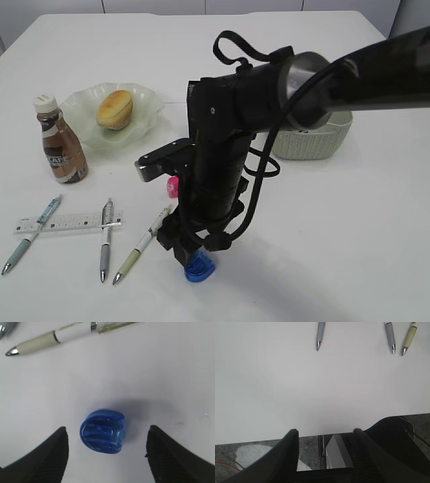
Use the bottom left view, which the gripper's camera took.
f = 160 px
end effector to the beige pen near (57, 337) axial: 0.056 m
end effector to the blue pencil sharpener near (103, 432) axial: 0.021 m
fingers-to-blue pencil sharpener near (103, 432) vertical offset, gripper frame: 0.017 m down
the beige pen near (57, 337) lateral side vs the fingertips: left
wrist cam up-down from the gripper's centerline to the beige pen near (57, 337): 0.060 m up
